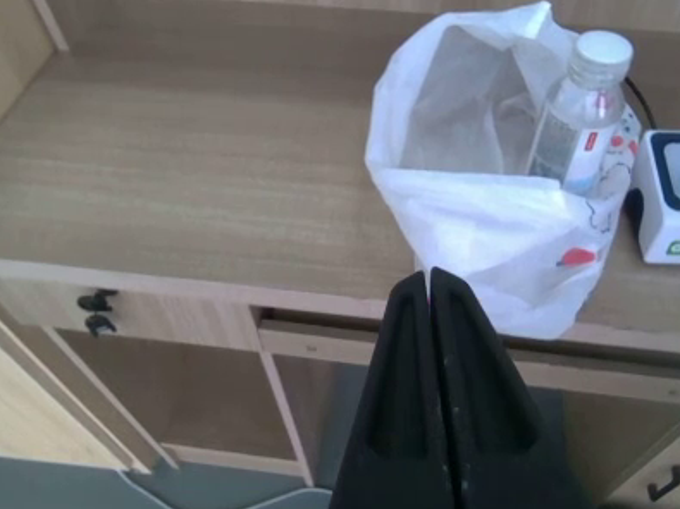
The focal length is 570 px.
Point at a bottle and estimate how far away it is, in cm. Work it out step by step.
Location: (584, 105)
Edge pixels: (549, 96), (618, 122)
Apparent span = √((618 − 549)² + (122 − 96)²) = 74 px
Physical span ≈ 5.3 cm
Distance = focal length × physical span / apparent span = 570 × 5.3 / 74 = 40.8 cm
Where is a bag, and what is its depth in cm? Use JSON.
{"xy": [515, 234], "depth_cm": 42.5}
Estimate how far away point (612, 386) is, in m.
0.58
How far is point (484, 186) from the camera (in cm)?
41.7
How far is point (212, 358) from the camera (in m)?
1.10
